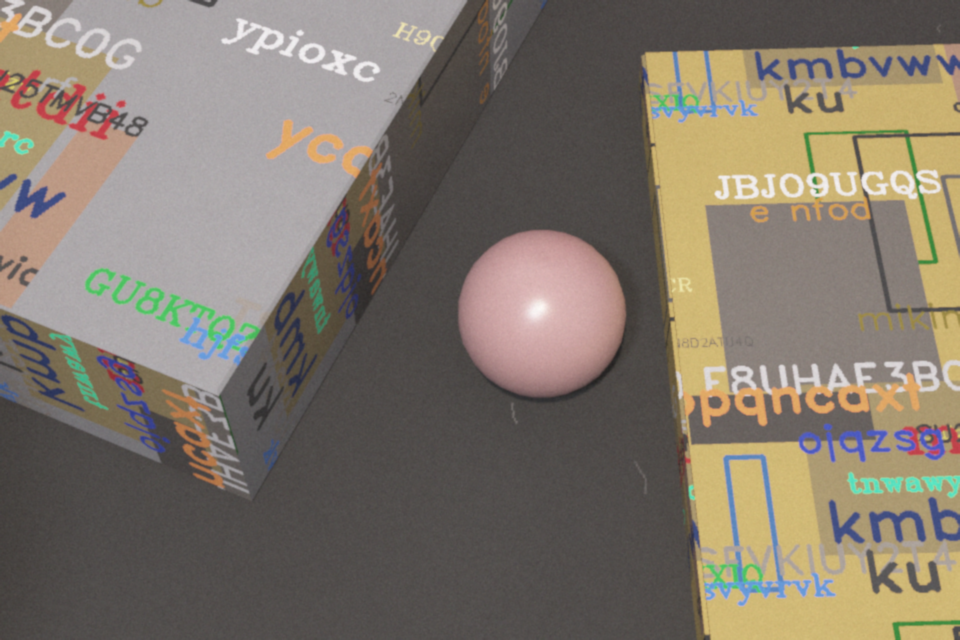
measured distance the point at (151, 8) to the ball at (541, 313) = 12.6 cm
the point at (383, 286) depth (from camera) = 39.0 cm
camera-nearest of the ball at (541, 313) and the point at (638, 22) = the ball at (541, 313)
